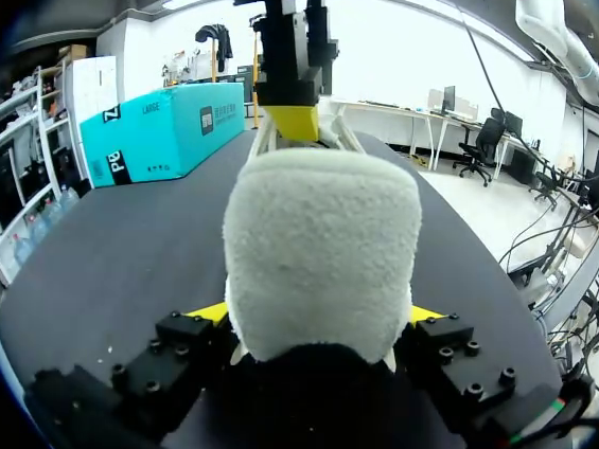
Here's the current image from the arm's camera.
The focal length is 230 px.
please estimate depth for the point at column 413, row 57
In camera coordinates, the point at column 413, row 57 has a depth of 221.4 cm.

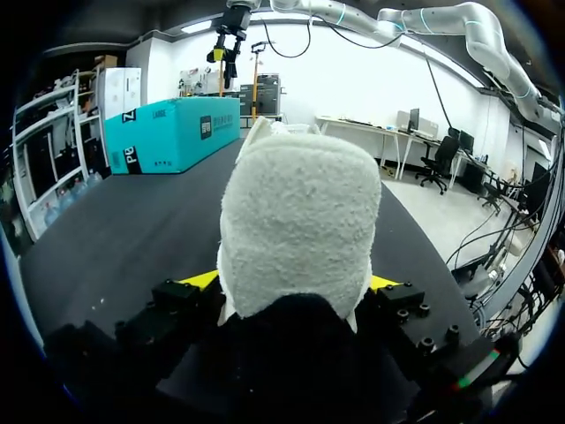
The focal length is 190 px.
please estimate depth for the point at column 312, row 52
In camera coordinates, the point at column 312, row 52 has a depth of 220.7 cm.

